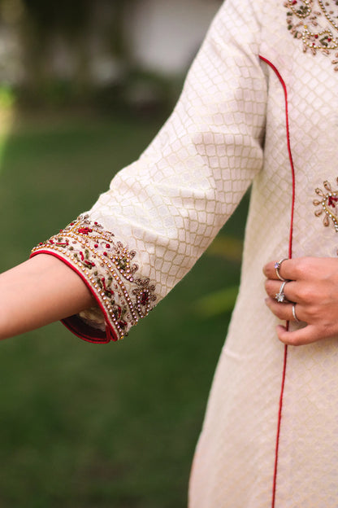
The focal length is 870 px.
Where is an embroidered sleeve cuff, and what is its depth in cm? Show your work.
Position in the image: (102, 280)
Edge pixels: (73, 221), (127, 334)
Apparent size = sqrt((127 - 73)**2 + (334 - 221)**2) = 125 px
True size ~ 11.5 cm
Distance from the camera = focal length * true size / apparent size = 870 * 11.5 / 125 = 80.0 cm
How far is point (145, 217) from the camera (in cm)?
82.2
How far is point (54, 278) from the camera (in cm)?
76.9
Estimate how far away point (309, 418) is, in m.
0.89
